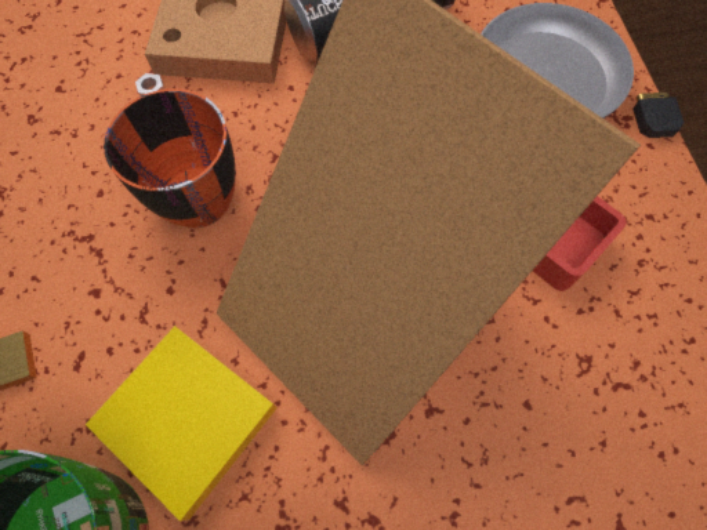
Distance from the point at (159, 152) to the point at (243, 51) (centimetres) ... 10.8
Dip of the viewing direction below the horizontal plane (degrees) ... 68
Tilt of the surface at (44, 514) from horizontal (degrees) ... 0
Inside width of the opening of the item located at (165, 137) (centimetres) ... 7.0
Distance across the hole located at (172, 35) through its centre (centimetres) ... 1.4
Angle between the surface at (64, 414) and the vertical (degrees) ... 90
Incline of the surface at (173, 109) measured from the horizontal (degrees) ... 88
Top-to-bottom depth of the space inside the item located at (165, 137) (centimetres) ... 7.1
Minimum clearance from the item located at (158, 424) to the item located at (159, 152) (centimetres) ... 6.8
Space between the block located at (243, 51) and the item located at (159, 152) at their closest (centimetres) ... 7.7
